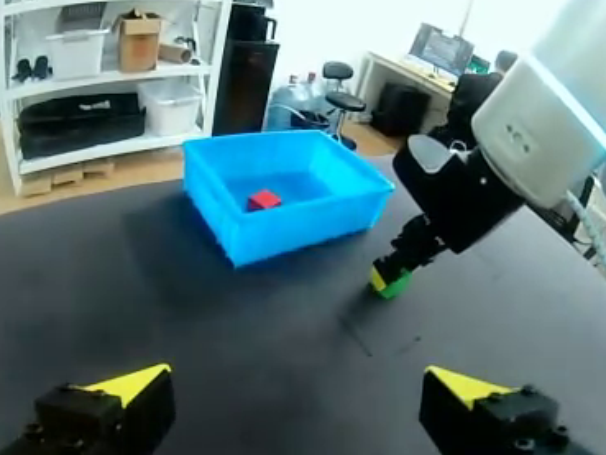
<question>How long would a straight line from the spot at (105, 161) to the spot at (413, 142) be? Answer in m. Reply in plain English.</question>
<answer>Close to 1.78 meters.</answer>
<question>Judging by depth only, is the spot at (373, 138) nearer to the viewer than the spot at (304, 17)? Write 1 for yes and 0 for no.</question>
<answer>0</answer>
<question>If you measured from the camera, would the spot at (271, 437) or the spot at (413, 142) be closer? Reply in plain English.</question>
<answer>Pretty sure it's the spot at (271, 437).</answer>
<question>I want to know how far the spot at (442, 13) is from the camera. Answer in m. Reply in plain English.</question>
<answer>Roughly 2.72 meters from the viewpoint.</answer>
